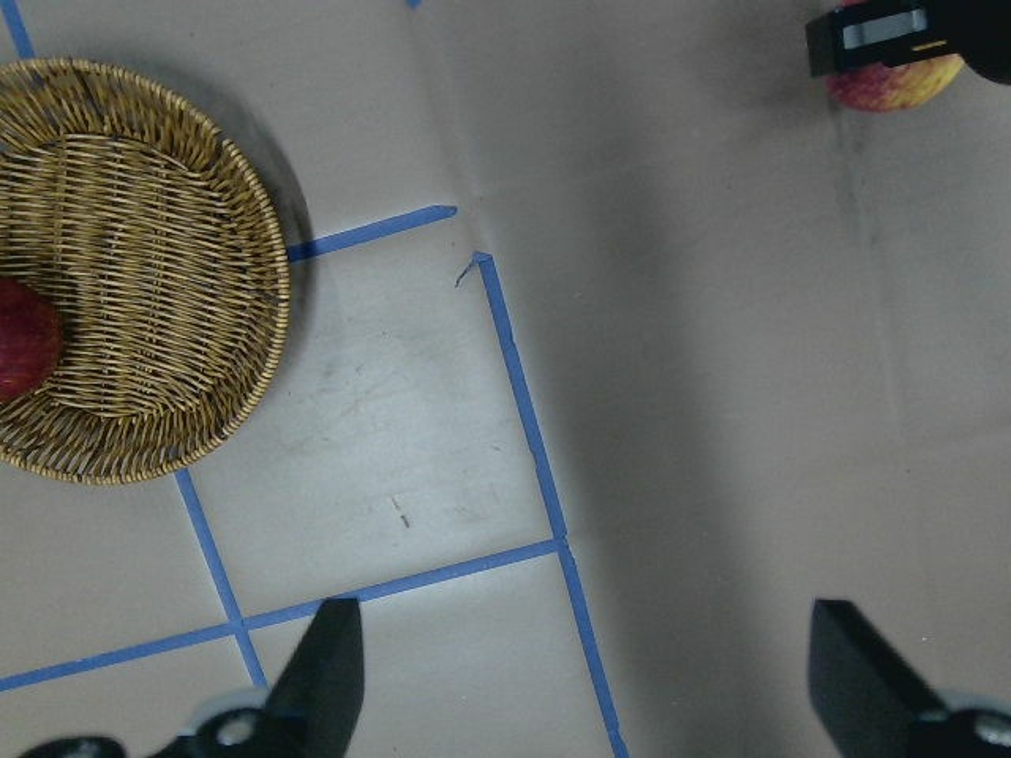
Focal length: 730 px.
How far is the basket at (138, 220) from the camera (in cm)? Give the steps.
Real size ~ 23.3 cm
Edge pixels: (144, 79), (144, 479)
Apparent size = 479 - 79 = 400 px
Distance = focal length * real size / apparent size = 730 * 23.3 / 400 = 42.5 cm
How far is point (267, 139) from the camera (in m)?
0.452
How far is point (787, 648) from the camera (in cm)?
51.6
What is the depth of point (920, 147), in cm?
45.6
